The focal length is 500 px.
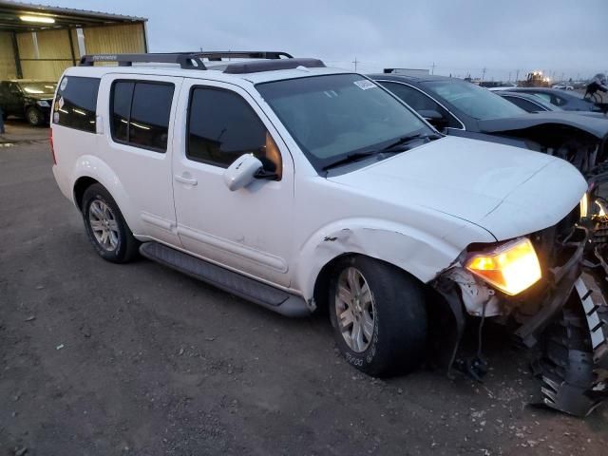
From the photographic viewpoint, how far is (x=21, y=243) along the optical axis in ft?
18.0

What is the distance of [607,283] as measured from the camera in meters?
2.99

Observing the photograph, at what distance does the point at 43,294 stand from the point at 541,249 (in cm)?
395

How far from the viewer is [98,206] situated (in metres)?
4.86

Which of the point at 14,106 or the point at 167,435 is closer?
the point at 167,435

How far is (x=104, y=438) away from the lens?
2.68 metres

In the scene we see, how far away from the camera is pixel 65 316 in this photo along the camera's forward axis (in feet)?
13.0

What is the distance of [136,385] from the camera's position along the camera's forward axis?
10.2ft

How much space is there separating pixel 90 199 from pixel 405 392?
11.6 ft

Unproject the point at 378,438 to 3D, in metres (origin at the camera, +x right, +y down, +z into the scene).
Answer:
(0.39, 1.11, 2.61)

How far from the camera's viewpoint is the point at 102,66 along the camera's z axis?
15.3 ft

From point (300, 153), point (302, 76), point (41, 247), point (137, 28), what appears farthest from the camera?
point (137, 28)

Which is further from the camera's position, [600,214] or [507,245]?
[600,214]

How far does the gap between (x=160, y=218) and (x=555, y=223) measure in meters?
2.92

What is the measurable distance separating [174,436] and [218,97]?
87.5 inches

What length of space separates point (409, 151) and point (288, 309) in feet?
4.52

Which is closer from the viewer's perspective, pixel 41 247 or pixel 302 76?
pixel 302 76

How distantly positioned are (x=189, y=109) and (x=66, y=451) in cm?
236

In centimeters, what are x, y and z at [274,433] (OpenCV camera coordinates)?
(-16, 111, 267)

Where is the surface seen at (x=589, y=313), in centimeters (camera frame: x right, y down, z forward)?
(160, 48, 278)

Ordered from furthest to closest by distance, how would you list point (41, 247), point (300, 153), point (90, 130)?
point (41, 247) > point (90, 130) > point (300, 153)

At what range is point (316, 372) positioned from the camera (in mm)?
3164

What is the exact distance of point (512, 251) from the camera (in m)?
2.52
